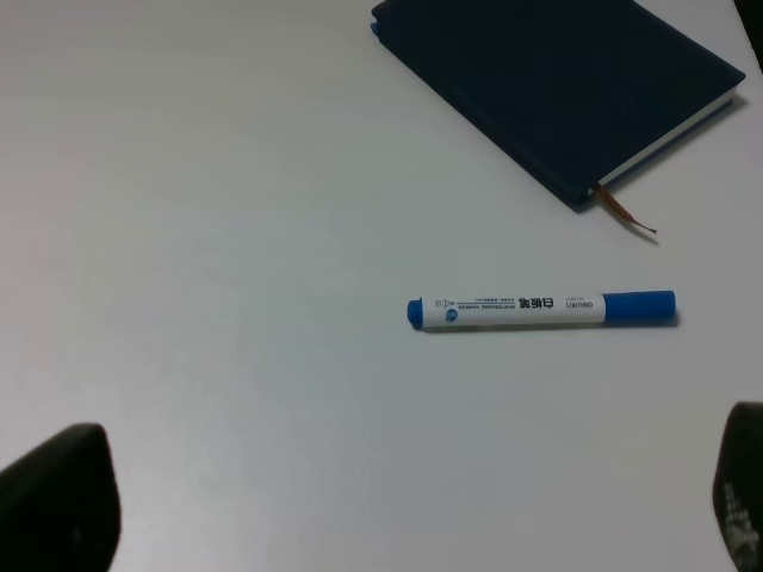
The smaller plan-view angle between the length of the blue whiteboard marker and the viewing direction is 87 degrees.
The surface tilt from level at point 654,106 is 2 degrees.
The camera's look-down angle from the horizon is 56 degrees.
